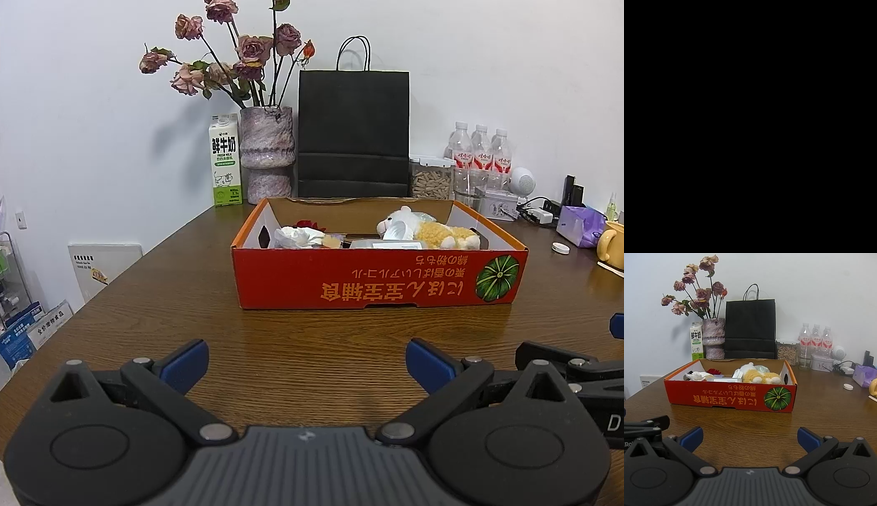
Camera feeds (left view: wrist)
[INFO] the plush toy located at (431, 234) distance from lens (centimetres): 35.2
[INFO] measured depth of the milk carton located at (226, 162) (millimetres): 735
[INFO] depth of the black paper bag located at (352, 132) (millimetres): 666
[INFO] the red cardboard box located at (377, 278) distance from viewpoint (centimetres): 30.7
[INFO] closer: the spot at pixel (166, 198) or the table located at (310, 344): table located at (310, 344)
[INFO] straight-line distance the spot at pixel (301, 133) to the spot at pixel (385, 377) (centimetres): 59.0
